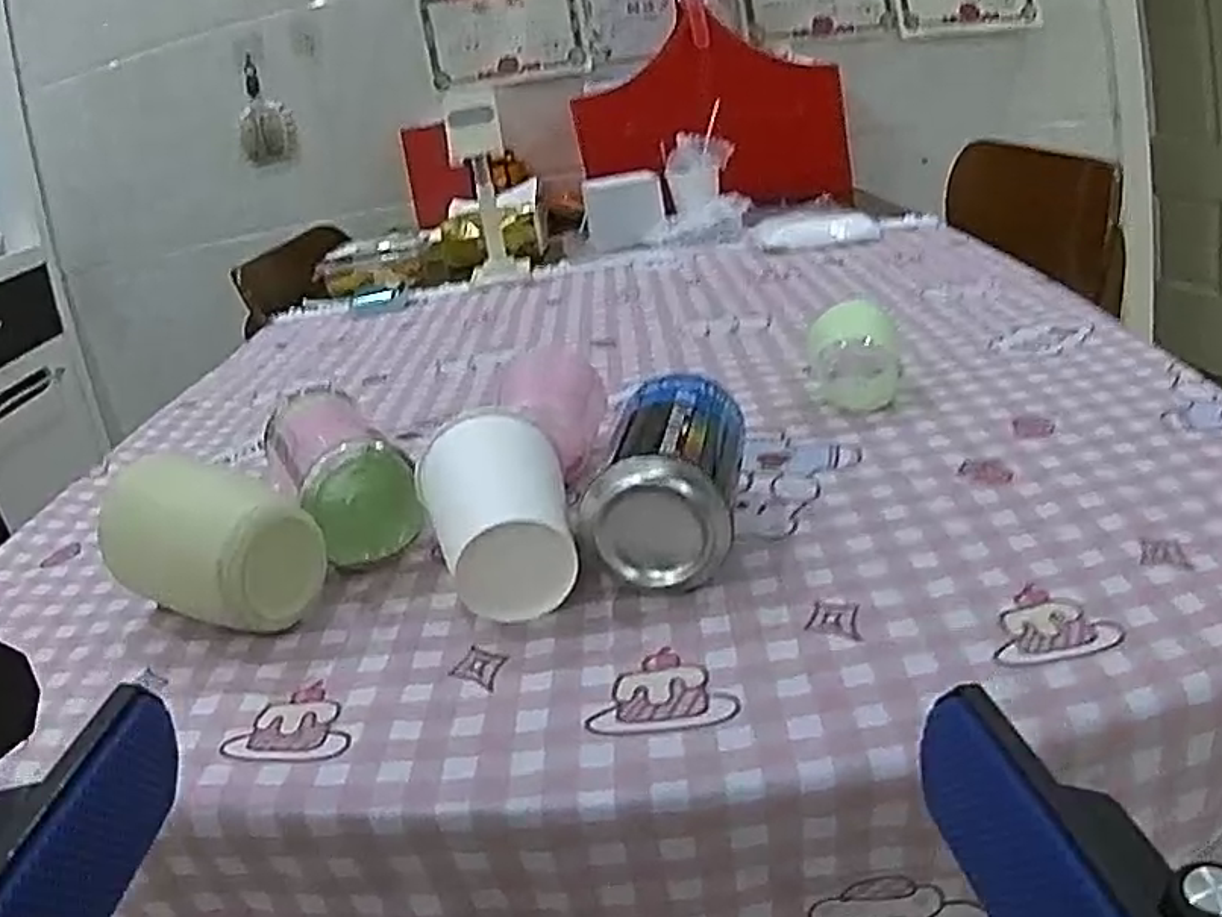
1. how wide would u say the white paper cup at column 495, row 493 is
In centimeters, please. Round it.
Just about 6 cm.
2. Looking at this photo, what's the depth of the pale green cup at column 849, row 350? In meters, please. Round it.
I'd say 0.54 m.
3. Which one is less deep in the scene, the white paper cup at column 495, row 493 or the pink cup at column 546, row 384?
That's the white paper cup.
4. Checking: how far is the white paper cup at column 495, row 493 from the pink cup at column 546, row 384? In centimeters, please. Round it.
That's roughly 15 cm.
